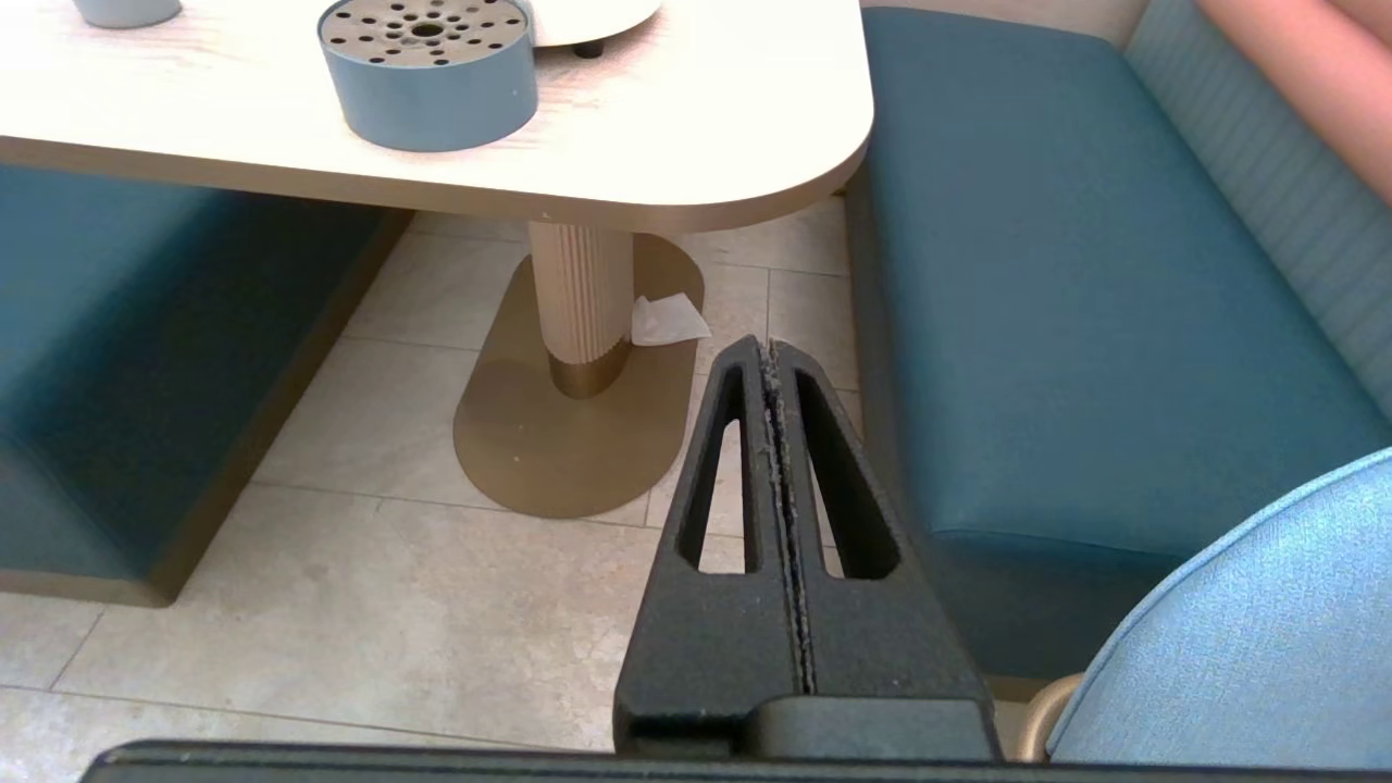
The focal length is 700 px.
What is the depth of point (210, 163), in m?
0.398
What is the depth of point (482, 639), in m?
0.929
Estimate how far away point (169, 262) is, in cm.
81.1
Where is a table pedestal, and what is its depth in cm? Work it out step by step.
Location: (572, 404)
Opposite edges: (479, 358), (690, 390)
Size in the image = √((690 − 479)² + (390 − 358)²) = 213 px
Real size ≈ 37.9 cm
Depth = focal length × real size / size in the image = 700 × 37.9 / 213 = 124.6 cm
